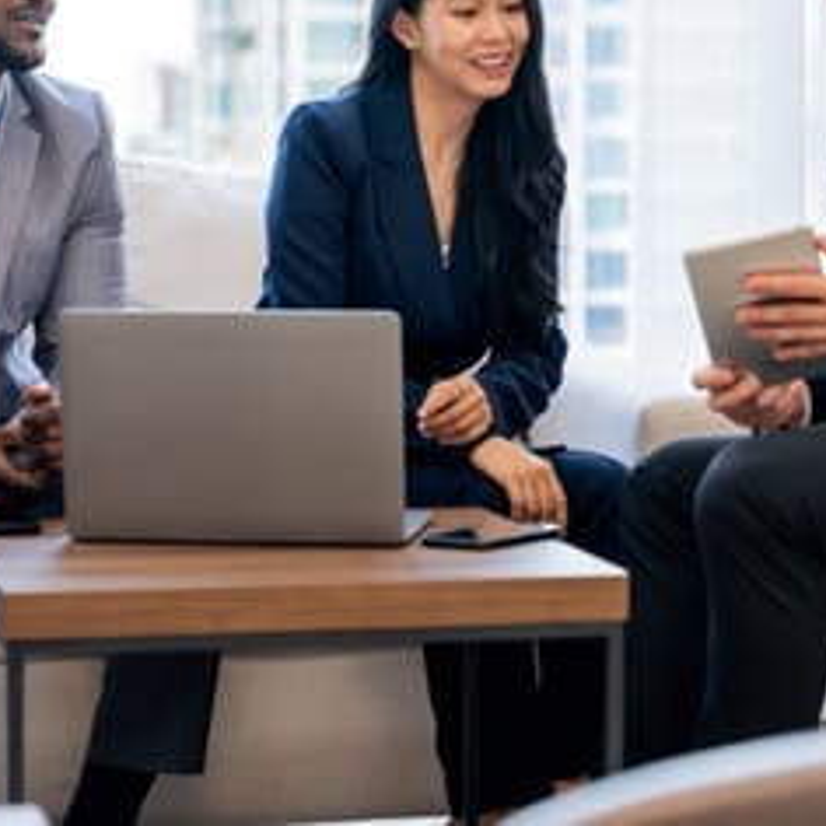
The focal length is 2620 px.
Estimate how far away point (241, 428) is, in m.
2.750
